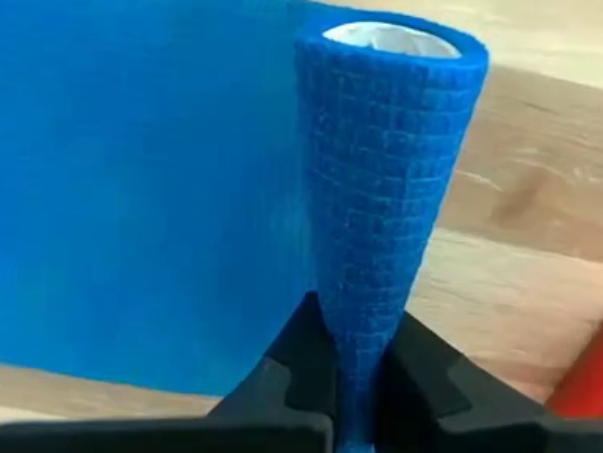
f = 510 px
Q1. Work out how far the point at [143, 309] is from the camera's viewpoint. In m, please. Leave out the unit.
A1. 0.147

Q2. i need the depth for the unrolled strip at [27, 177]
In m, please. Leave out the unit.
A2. 0.132

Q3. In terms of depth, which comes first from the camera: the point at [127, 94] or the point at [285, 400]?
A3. point at [285, 400]

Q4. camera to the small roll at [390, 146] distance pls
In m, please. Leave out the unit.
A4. 0.066

